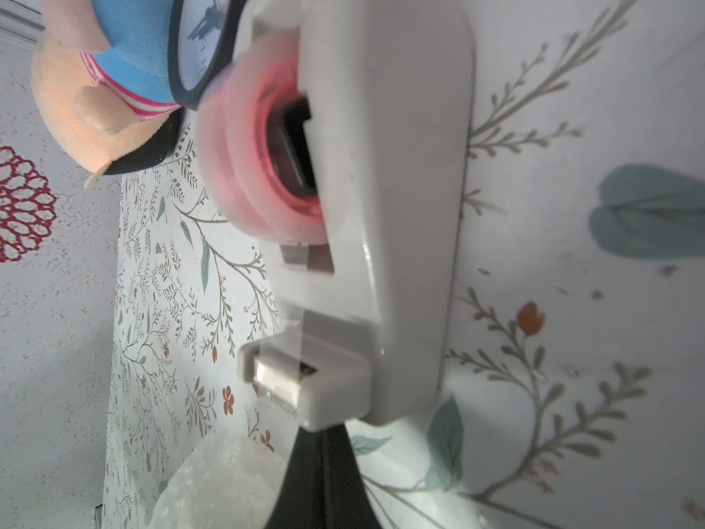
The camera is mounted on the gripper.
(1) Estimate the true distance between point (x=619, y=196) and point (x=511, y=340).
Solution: 3.8 centimetres
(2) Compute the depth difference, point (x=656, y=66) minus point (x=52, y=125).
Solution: -12.7 centimetres
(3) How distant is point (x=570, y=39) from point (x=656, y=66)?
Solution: 1.8 centimetres
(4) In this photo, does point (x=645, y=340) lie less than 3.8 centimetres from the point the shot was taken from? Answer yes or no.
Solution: No
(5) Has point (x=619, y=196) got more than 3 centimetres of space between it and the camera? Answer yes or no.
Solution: Yes
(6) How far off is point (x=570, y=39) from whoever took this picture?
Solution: 7.6 centimetres
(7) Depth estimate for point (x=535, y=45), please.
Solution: 8.1 centimetres
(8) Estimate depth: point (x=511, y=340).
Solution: 8.3 centimetres
